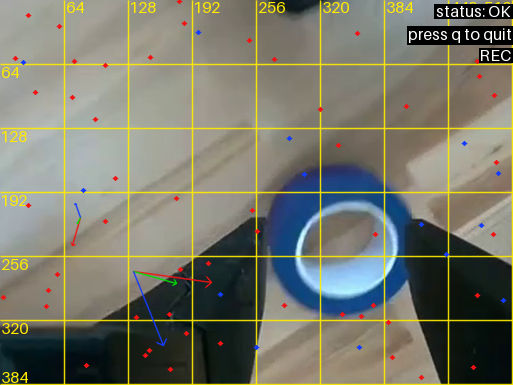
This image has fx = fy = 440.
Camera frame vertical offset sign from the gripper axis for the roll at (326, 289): down
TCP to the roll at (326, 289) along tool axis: 2 inches
